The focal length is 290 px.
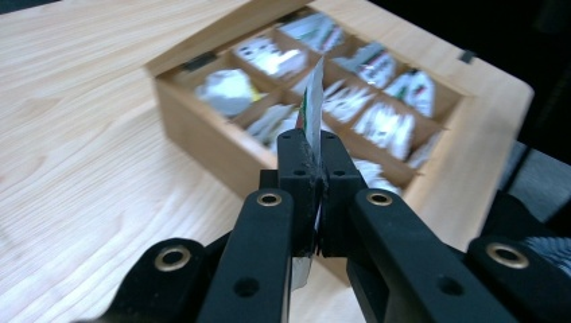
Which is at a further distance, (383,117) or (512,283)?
(383,117)

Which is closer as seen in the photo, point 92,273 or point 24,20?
point 92,273

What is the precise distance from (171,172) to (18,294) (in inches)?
5.26

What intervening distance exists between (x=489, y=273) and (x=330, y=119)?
204 millimetres

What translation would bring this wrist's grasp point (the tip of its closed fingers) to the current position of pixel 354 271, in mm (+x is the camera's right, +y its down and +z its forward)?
(8, 23, -34)

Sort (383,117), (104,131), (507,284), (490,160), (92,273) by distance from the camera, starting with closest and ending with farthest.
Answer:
(507,284) < (92,273) < (383,117) < (104,131) < (490,160)

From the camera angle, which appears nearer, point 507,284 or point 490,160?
point 507,284

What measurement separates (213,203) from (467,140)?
32.9cm

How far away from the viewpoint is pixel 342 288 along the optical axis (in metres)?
0.238

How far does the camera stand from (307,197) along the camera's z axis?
0.083 metres

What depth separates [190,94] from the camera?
237 millimetres

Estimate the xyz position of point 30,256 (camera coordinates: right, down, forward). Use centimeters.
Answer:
(-18.7, 7.0, 21.3)

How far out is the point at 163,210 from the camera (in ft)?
0.822

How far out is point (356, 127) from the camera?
24.7cm

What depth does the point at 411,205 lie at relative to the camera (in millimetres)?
209

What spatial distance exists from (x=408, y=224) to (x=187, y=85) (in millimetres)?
234

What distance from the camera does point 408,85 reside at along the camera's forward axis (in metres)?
0.305

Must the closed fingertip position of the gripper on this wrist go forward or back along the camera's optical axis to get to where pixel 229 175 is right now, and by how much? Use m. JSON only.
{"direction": "forward", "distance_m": 0.144}

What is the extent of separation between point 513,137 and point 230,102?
15.28 inches

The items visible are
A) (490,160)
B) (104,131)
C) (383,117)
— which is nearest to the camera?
(383,117)

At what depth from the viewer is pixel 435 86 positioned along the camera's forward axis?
31.5cm

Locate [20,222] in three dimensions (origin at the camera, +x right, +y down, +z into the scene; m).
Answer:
(-0.205, 0.048, 0.225)

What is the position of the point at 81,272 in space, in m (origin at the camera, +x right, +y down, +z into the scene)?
(-0.149, 0.082, 0.212)

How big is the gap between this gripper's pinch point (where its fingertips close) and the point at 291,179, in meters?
0.030

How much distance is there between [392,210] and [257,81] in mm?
230

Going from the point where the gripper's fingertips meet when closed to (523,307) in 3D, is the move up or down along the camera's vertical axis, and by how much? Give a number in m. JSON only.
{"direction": "down", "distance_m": 0.017}

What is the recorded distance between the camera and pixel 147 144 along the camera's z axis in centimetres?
28.8
